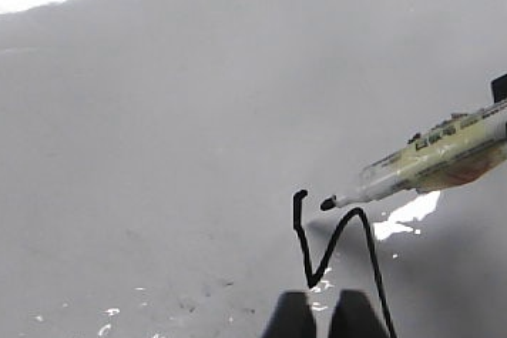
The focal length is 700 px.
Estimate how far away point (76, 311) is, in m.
0.250
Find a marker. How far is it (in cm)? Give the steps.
Location: (443, 157)
Edges: (445, 121), (474, 179)
Apparent size = √((474 − 445)² + (179 − 121)²) = 65 px
Physical size ≈ 2.7 cm
Depth = focal length × physical size ÷ apparent size = 700 × 2.7 ÷ 65 = 29.1 cm
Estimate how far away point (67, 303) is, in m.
0.249
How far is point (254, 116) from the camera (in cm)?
31.5
